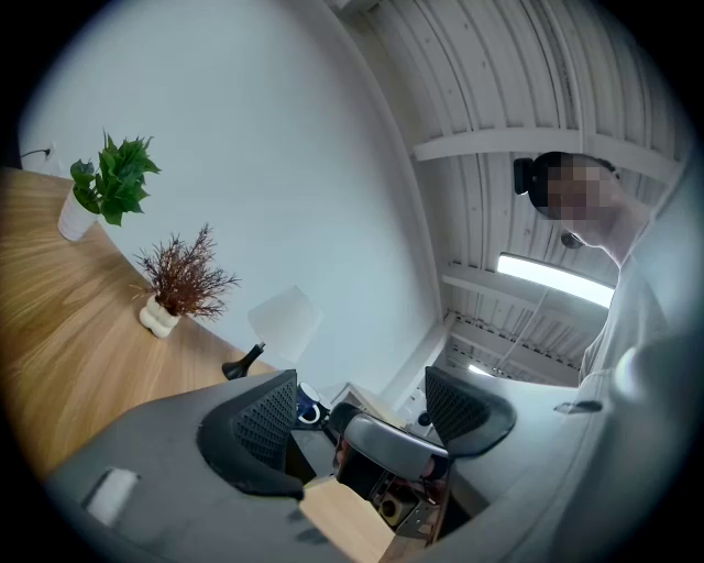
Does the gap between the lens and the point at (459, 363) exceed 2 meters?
Yes
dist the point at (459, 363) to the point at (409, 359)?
2.02 meters
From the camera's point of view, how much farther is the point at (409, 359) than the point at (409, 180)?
0.87 meters
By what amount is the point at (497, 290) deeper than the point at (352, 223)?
0.29 meters
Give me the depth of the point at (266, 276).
1.01 meters
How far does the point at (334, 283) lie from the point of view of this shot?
1.32 meters
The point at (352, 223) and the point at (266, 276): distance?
0.75 meters
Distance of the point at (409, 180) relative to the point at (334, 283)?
1.25 meters
